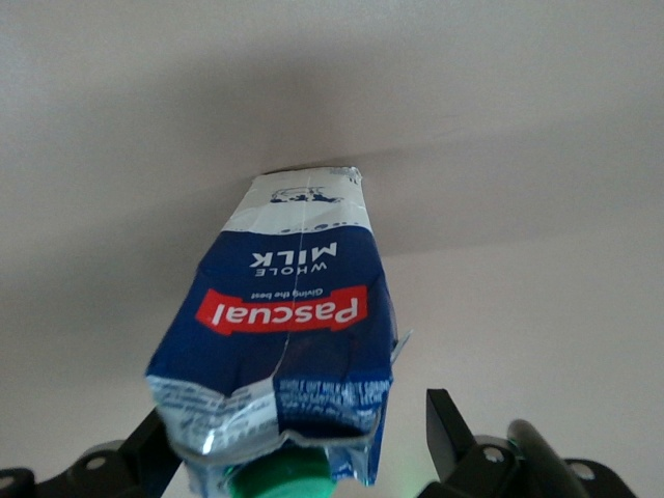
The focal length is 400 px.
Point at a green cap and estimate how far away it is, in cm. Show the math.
Position in the image: (292, 472)
Opposite edges: (239, 472), (329, 472)
Size in pixels = 329 - 239 = 90 px
Actual size ≈ 2.6 cm
Distance from the camera = focal length × actual size / size in pixels = 400 × 2.6 / 90 = 11.6 cm
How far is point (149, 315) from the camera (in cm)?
34.5
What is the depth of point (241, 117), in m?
0.263
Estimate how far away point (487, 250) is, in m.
0.312
